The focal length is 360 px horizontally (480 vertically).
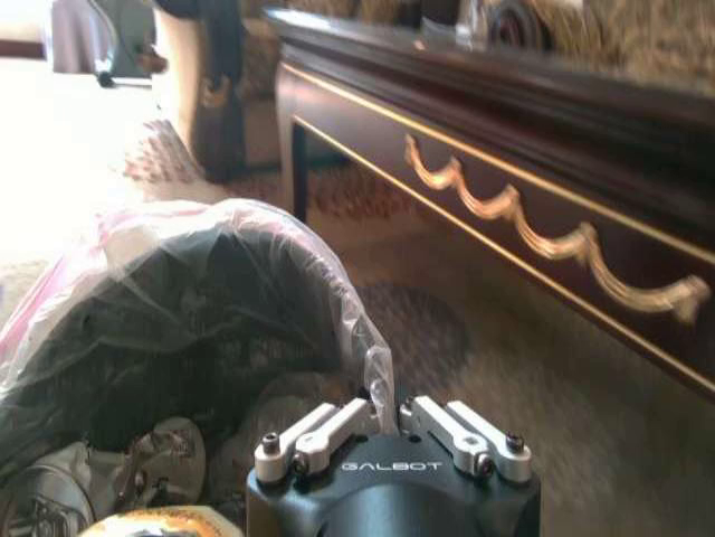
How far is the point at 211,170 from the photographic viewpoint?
4.686 feet

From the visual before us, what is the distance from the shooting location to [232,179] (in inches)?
57.63
